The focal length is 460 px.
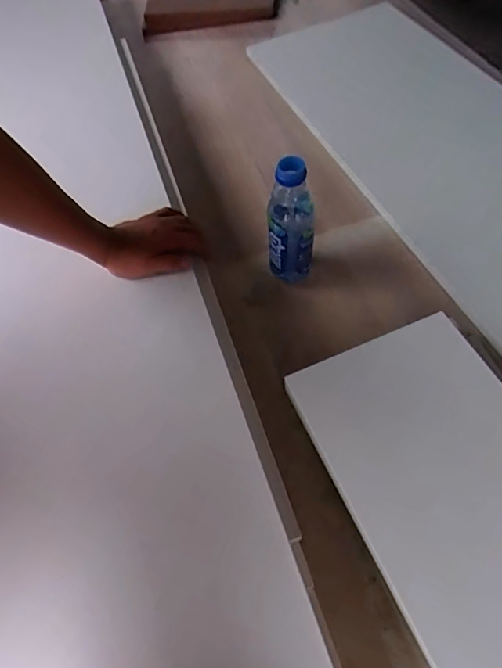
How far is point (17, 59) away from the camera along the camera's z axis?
1.528 m

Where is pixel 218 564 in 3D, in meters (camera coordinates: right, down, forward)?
(-0.032, 0.223, 0.441)

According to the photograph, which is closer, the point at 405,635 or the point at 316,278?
the point at 405,635

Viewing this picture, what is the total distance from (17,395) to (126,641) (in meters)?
0.305

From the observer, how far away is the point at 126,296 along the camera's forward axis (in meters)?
0.613

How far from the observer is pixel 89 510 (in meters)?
0.486

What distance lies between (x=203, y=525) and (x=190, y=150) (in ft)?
2.532

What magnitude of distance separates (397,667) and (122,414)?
391 mm

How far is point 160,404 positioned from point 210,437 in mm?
75

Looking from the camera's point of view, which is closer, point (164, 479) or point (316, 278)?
point (164, 479)

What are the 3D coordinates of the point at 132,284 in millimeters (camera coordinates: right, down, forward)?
(-161, -68, 616)

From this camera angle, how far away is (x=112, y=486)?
0.493 meters

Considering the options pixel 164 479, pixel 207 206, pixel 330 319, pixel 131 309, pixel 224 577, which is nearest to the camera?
pixel 224 577

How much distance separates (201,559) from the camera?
446 millimetres

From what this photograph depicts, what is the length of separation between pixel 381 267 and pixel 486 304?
0.832 m

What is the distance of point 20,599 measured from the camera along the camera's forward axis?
454 millimetres

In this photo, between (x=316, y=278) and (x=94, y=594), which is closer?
(x=94, y=594)

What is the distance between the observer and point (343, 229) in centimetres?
78.4

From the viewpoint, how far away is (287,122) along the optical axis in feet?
3.138

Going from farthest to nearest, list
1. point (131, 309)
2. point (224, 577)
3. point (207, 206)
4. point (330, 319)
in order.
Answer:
point (207, 206)
point (330, 319)
point (131, 309)
point (224, 577)

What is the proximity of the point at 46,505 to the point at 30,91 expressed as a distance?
158.3 cm

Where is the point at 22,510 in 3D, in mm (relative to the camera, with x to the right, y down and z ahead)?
(-247, 191, 489)

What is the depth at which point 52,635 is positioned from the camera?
43.6 cm
